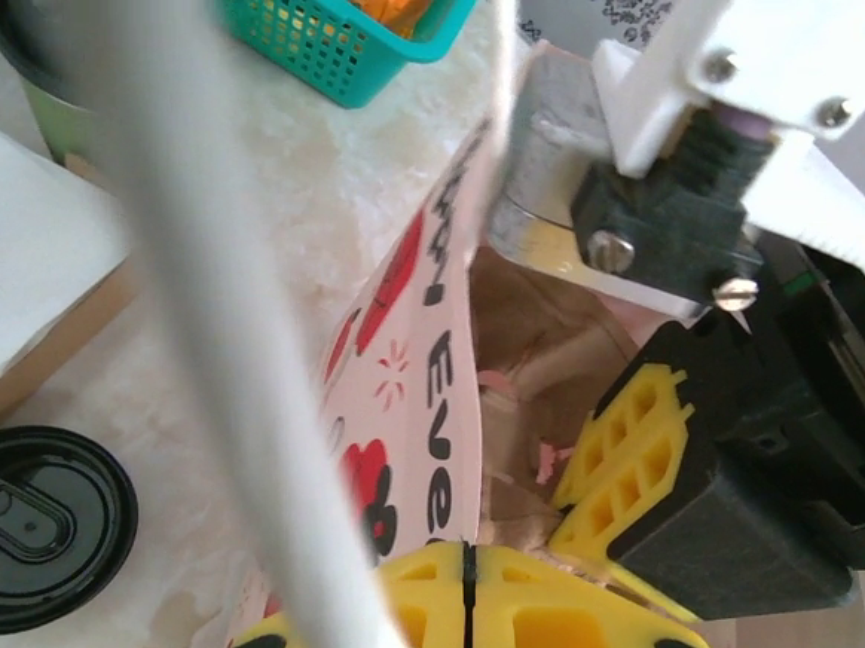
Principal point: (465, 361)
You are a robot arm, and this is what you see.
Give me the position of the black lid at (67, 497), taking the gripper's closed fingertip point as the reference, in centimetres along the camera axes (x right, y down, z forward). (-19.6, 3.2, 18.9)
